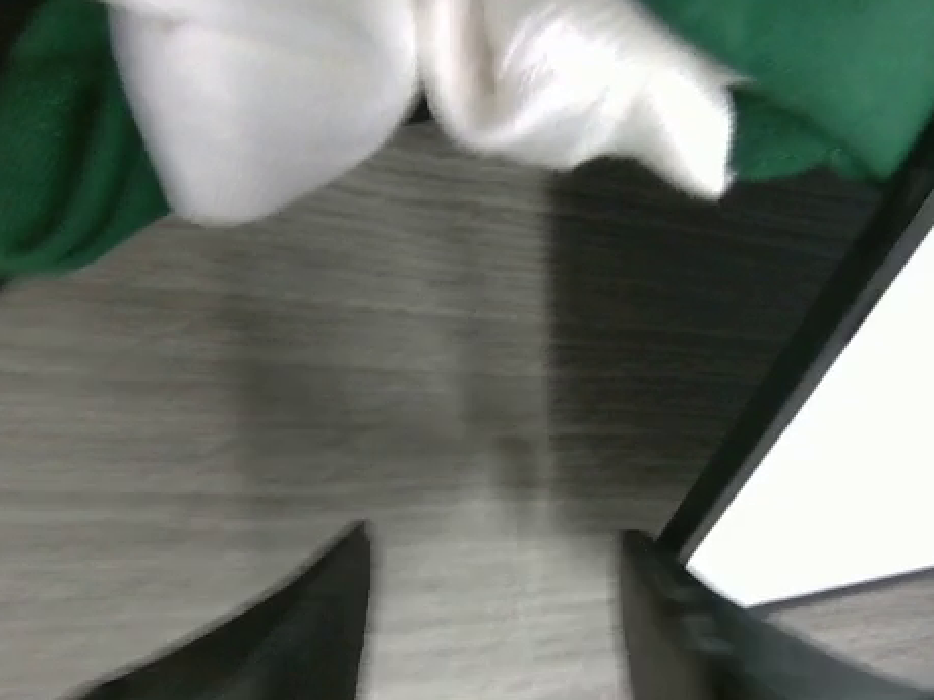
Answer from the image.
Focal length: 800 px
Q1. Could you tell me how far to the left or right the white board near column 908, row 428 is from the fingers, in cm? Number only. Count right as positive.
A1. +6.7

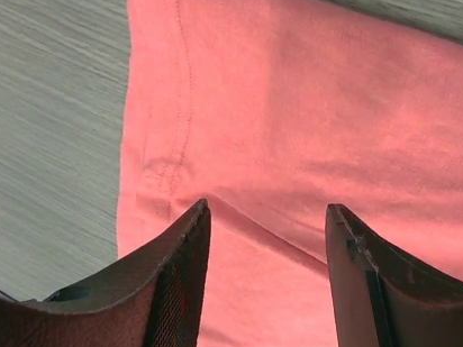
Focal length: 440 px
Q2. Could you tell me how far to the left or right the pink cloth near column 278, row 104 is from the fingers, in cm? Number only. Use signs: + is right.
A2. +0.3

